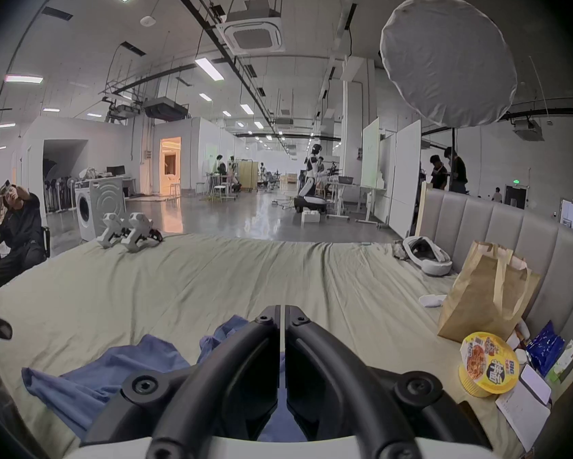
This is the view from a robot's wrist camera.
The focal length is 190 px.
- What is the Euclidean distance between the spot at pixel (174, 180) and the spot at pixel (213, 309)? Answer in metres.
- Just about 7.57 meters.
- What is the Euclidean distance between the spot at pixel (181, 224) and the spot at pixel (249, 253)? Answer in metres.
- Just about 3.00 meters.
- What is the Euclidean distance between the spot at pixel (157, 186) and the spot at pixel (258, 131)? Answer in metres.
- Just about 4.46 meters.
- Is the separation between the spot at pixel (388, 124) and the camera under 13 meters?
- Yes
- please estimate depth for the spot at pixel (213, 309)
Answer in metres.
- 0.46 meters or so.
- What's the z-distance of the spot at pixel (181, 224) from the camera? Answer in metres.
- Its depth is about 3.25 meters.
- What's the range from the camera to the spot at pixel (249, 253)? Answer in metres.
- 0.84 meters, roughly.
